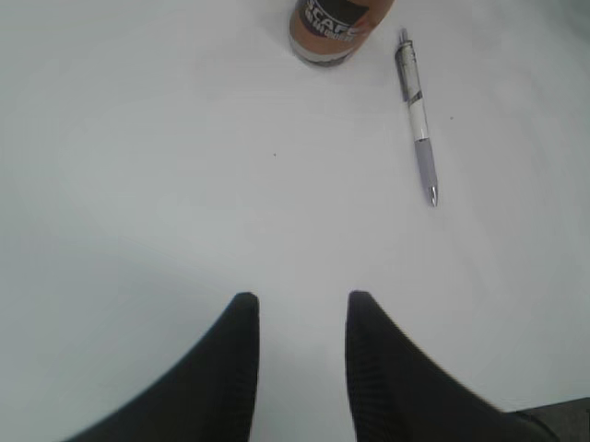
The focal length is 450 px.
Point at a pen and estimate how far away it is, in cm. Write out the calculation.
Position in the image: (407, 63)
Edges: (401, 32), (431, 203)
Apparent size = sqrt((431 - 401)**2 + (203 - 32)**2) = 174 px
Physical size ~ 14.6 cm
Distance = focal length * physical size / apparent size = 450 * 14.6 / 174 = 37.8 cm
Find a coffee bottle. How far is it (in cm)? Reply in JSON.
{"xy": [328, 29], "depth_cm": 30.6}
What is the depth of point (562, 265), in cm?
39.1
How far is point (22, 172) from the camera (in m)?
0.30
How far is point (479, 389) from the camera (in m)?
0.36
